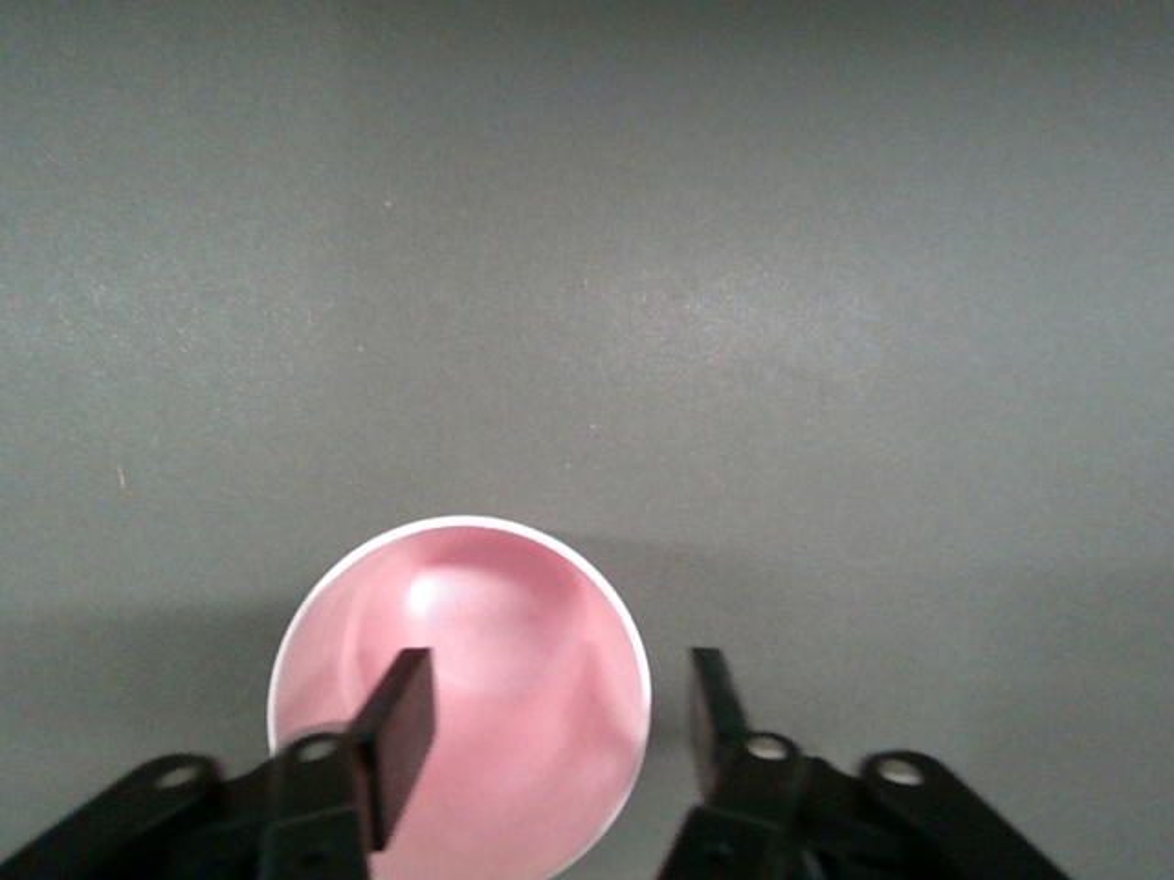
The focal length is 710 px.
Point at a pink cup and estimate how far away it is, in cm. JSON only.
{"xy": [543, 692], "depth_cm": 20.3}
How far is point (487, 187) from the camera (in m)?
0.22
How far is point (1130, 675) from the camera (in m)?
0.23
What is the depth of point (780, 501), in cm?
22.7
